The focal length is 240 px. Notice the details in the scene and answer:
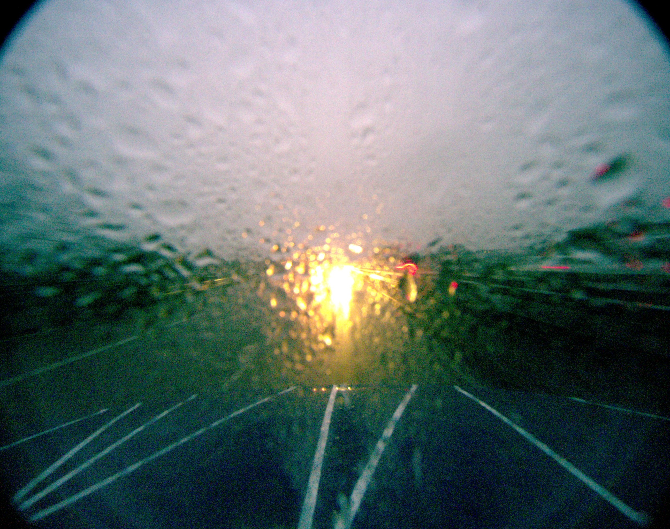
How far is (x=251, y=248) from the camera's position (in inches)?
2481

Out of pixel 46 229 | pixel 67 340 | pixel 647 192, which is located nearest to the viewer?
pixel 67 340

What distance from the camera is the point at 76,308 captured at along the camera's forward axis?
25.7ft

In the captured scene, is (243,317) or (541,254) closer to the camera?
(243,317)

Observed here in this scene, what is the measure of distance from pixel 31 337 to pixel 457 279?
1358cm

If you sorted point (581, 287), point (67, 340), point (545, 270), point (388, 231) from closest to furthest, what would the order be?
1. point (388, 231)
2. point (581, 287)
3. point (67, 340)
4. point (545, 270)

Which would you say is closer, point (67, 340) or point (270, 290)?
point (67, 340)

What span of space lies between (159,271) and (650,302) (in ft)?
85.5

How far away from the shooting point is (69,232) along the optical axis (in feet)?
56.4

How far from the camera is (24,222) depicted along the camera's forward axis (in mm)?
10640

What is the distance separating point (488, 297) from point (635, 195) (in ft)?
133

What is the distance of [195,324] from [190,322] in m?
0.41

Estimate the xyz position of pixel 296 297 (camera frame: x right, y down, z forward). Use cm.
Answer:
(-217, 164, 1274)

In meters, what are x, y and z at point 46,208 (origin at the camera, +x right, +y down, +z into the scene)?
(-15.70, -3.20, 12.77)

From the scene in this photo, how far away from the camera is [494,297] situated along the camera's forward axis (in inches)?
174

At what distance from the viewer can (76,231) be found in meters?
18.2

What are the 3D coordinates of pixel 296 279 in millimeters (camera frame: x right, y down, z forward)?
(-4624, 1499, 27534)

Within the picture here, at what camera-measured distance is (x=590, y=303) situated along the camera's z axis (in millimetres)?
4369

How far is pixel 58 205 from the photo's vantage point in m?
13.8

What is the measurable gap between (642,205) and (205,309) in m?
43.5

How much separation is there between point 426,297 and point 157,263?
869 inches

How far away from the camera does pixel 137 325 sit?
736 centimetres

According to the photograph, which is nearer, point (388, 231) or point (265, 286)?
point (388, 231)
